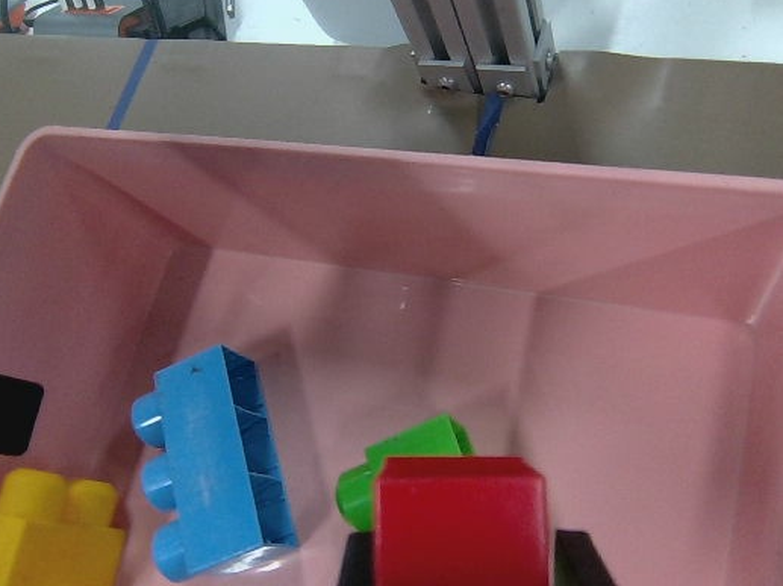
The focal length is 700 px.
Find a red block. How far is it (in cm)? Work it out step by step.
Pixel: (461, 535)
Endpoints: (374, 570), (547, 570)
Size in the image = 547 - 374 = 173 px
Actual size ≈ 3.0 cm
Distance from the camera = focal length × actual size / size in the image = 700 × 3.0 / 173 = 12.1 cm
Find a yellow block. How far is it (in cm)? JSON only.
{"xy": [43, 553], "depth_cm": 30.1}
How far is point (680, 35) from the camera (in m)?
0.432
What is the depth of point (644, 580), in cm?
27.2
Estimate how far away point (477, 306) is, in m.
0.329
